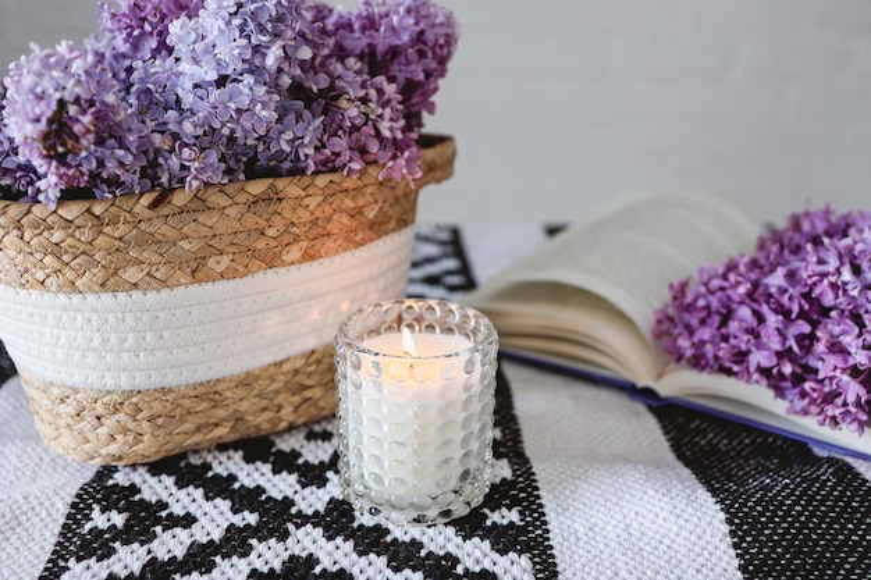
Q1. Give the depth of the white wax at <415, 415> relative to the camera. [centimeters]
A1. 59.0 centimetres

Q2. Give the depth of the glass candle holder at <416, 408> relative to the camera. [centimeters]
A2. 58.9 centimetres

Q3. Give the depth of the spot at pixel <728, 330> relative to the camera. [centimeters]
A3. 68.4 centimetres

Q4. Give the depth of the spot at pixel <294, 326> relative to the camera. [centimeters]
A4. 65.4 centimetres

Q5. Give the depth of the spot at pixel <573, 395> relative to the camera. [centimeters]
A5. 73.6 centimetres

